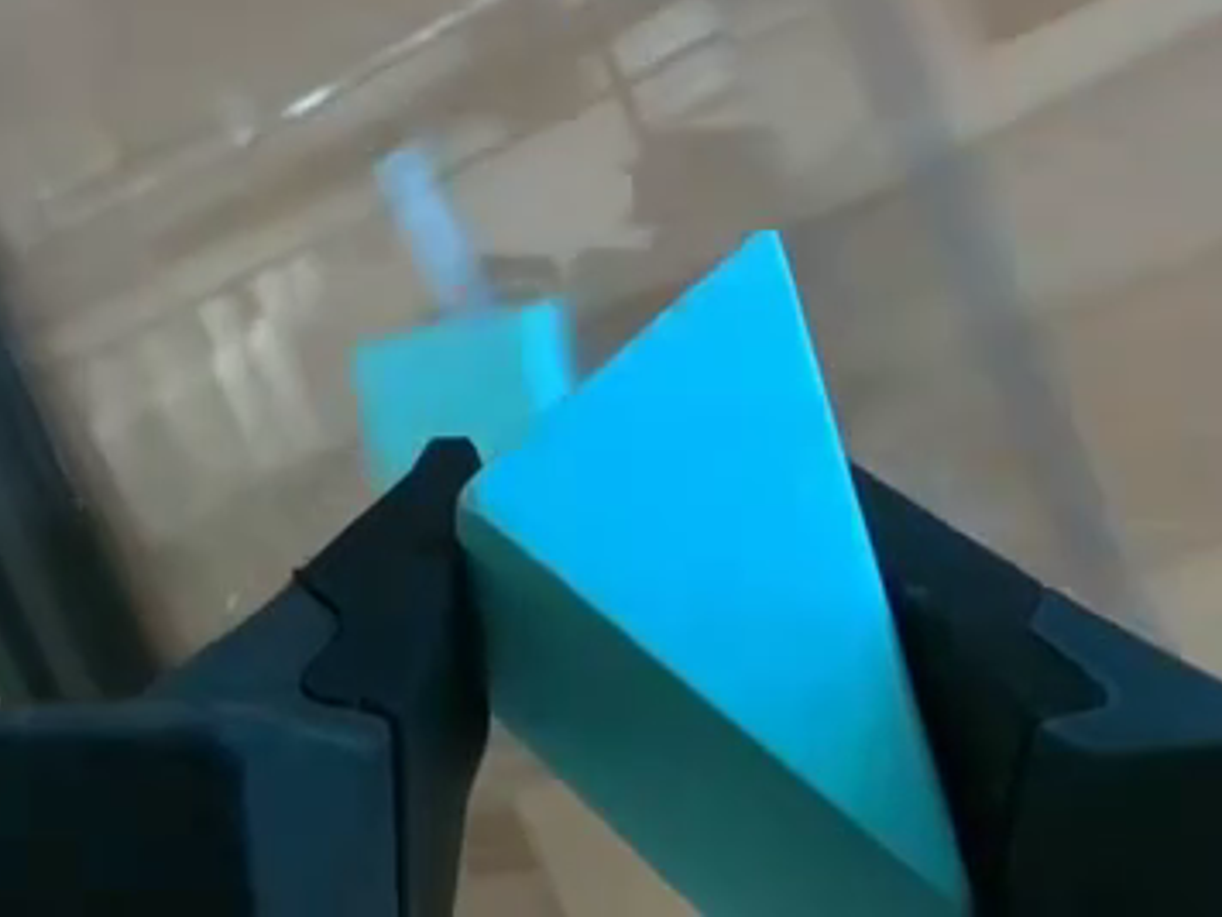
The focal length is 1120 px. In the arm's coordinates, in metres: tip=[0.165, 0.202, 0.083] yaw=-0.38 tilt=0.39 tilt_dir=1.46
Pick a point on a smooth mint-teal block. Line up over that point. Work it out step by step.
Smooth mint-teal block: pixel (712, 554)
Spot straight below the gripper: (633, 504)
Error right in the image ≈ 0.007 m
Error up in the image ≈ 0.002 m
Image right, in the arm's axes = (cos(yaw), sin(yaw)) = (cos(-0.38), sin(-0.38)) = (0.929, -0.371)
Image up, in the arm's axes = (-sin(yaw), cos(yaw)) = (0.371, 0.929)
Move = error right × image right + error up × image up = 0.007 × (0.929, -0.371) + 0.002 × (0.371, 0.929) = (0.007, -0.001) m
Goal = tip + move = (0.165, 0.202) + (0.007, -0.001) = (0.172, 0.201) m
Distance to move = √(0.007² + (-0.001)²) = 0.007 m
Lined up already (within 0.02 m)? 0.007 < 0.02, so yes
